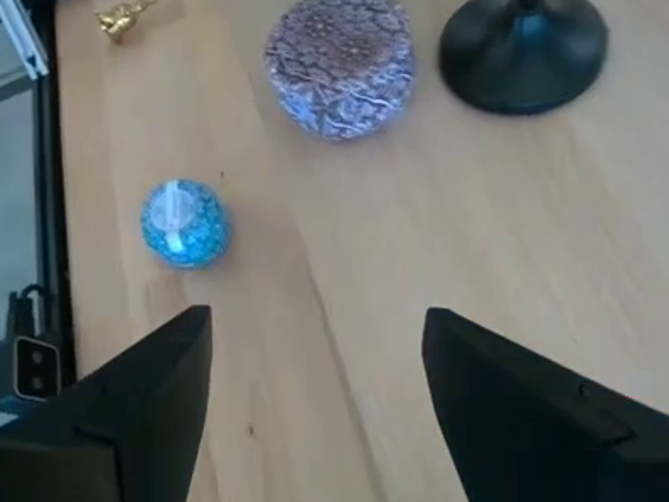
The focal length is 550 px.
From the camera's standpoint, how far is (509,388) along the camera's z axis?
0.08 meters

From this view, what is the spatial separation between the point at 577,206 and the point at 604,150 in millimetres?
27

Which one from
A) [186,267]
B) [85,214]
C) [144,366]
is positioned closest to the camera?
[144,366]

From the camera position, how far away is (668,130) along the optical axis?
8.87 inches

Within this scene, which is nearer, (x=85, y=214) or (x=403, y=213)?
(x=403, y=213)

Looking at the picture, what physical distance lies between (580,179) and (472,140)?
4.4 cm

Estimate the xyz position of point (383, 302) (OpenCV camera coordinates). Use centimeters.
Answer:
(1.9, 2.0, 22.1)

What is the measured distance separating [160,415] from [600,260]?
186 mm

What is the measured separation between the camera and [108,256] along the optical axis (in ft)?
1.39

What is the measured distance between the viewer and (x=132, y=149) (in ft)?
1.51

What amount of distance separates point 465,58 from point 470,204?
6.5cm

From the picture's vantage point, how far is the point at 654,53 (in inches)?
9.41

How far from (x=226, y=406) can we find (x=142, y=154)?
230 millimetres

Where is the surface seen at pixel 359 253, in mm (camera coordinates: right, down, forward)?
(10, 1, 231)

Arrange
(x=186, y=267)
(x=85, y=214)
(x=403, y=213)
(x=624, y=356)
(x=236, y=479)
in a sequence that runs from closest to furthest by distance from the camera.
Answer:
1. (x=624, y=356)
2. (x=403, y=213)
3. (x=236, y=479)
4. (x=186, y=267)
5. (x=85, y=214)

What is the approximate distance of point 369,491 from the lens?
13.05 inches

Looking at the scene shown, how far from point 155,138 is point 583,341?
0.38 metres

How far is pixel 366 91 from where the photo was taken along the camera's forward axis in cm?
21.3

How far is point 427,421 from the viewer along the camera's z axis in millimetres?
203

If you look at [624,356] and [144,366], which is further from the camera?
[624,356]

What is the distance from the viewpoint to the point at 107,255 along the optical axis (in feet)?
1.40

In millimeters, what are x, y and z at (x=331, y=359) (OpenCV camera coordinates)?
(-3, 71, 364)

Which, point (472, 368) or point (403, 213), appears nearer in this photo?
point (472, 368)
